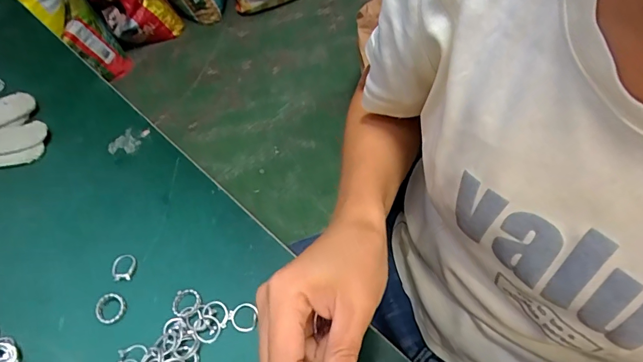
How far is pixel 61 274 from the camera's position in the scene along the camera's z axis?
37.4 centimetres

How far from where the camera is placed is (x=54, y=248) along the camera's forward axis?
0.391 meters

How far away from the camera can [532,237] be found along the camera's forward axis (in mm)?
238

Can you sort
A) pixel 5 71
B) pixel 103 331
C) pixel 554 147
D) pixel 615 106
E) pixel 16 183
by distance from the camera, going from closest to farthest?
1. pixel 615 106
2. pixel 554 147
3. pixel 103 331
4. pixel 16 183
5. pixel 5 71

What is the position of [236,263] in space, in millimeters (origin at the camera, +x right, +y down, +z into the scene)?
(-75, 72, 362)

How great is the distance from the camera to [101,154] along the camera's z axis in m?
0.448

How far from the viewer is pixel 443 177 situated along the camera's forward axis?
0.280 meters

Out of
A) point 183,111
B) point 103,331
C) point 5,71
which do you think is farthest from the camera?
point 183,111

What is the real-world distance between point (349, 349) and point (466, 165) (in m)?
0.130

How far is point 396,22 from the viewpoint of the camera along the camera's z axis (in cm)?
27.1

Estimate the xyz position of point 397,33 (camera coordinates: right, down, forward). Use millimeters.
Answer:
(51, -99, 276)

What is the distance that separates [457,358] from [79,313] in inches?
13.59

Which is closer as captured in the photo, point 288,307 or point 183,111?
point 288,307

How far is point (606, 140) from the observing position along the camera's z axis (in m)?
0.206

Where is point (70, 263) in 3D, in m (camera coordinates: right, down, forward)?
(-0.231, 0.076, 0.379)

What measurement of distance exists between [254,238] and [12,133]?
0.307 meters

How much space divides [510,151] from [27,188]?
465 millimetres

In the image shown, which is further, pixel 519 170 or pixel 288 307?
pixel 519 170

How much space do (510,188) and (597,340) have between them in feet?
0.333

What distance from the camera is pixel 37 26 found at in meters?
0.573

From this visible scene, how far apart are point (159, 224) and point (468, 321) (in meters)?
0.301

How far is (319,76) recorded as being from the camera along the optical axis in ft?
5.071

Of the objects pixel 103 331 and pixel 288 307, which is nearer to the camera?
pixel 288 307
